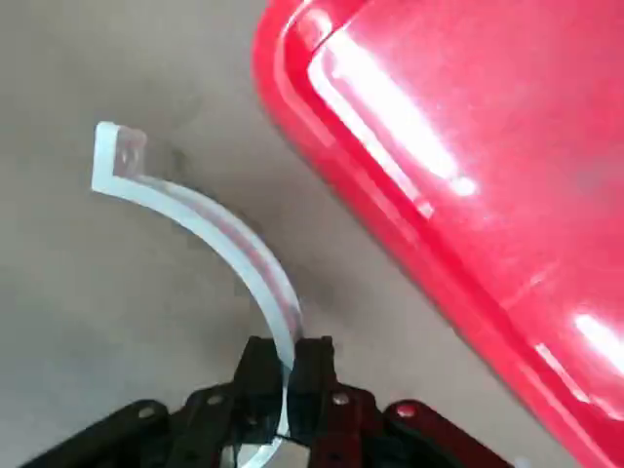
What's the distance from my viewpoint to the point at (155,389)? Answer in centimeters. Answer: The point at (155,389) sits about 24.3 cm away.
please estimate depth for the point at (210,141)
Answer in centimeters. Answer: Roughly 19.9 cm.
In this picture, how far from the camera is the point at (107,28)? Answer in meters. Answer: Close to 0.187 m.
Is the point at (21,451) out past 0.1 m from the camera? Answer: yes
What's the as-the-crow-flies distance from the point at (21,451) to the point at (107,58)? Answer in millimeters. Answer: It's about 270 mm.
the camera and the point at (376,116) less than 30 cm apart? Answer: yes
